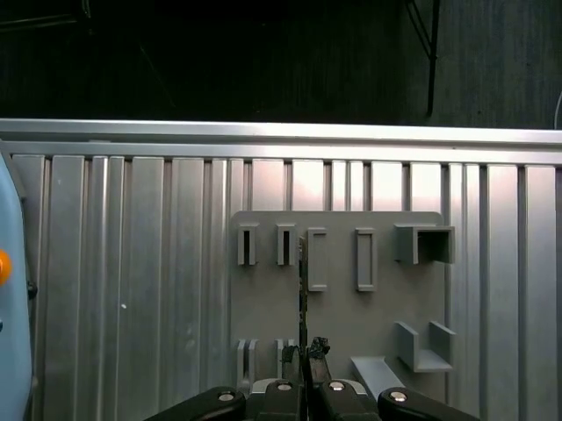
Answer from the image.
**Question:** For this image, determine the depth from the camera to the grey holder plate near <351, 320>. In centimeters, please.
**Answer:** 33.5 centimeters

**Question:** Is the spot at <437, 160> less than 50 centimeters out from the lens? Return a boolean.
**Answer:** true

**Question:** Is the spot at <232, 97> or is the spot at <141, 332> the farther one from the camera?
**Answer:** the spot at <232, 97>

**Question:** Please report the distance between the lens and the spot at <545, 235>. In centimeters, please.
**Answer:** 34.8 centimeters

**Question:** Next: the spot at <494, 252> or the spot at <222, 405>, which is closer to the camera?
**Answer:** the spot at <222, 405>

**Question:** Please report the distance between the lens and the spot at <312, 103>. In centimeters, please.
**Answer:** 116.1 centimeters

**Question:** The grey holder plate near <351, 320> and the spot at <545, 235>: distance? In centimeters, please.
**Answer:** 21.6 centimeters

